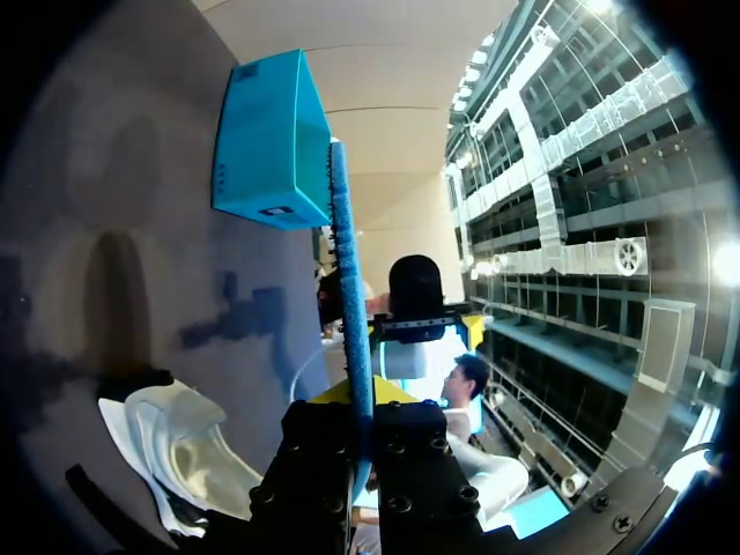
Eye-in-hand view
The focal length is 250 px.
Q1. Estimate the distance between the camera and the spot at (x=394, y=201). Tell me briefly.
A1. Maybe 8.2 feet.

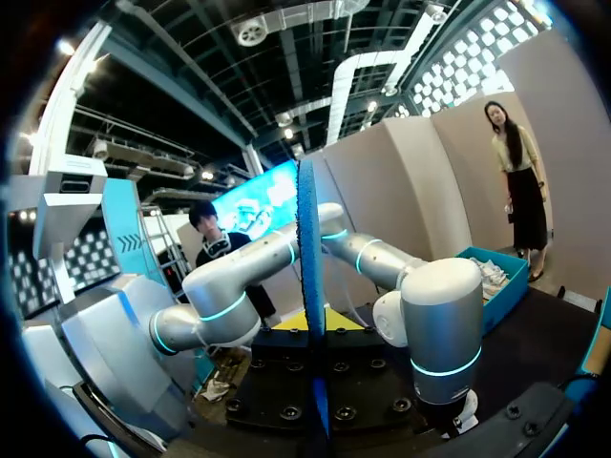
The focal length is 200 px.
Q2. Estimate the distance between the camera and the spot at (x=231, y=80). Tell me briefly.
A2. Maybe 10.8 feet.

